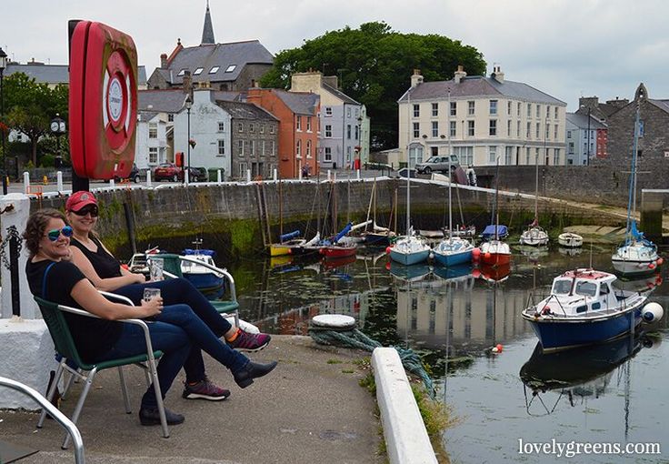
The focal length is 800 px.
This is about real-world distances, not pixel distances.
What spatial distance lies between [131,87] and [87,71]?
0.87 meters

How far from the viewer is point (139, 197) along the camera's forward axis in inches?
1137

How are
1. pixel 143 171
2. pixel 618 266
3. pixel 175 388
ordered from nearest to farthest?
1. pixel 175 388
2. pixel 618 266
3. pixel 143 171

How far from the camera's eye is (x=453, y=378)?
15.0 m

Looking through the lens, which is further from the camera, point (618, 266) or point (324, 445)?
point (618, 266)

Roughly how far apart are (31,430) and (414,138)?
59.5m

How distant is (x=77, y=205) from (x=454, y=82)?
194 feet

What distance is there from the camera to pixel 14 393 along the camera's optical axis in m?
5.02

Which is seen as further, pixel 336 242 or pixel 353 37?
pixel 353 37

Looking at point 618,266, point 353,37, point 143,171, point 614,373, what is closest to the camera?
point 614,373

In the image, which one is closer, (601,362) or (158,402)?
(158,402)

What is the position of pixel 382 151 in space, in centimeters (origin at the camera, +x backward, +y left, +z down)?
(-6869, -410, -692)

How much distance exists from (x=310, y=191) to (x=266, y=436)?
35444 mm

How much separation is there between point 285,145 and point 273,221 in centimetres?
1907

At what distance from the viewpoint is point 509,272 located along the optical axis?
31.4 m

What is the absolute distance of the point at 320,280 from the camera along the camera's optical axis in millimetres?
28281

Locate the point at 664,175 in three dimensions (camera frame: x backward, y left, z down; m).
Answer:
(-47.88, -19.74, -3.40)

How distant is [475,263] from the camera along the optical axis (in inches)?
1325

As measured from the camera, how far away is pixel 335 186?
41375mm

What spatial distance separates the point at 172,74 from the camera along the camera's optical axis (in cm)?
7850

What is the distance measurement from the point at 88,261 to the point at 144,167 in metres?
45.6

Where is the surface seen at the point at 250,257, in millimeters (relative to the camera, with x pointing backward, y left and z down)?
(-34000, 3578, 1102)

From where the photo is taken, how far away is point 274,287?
26.2 meters
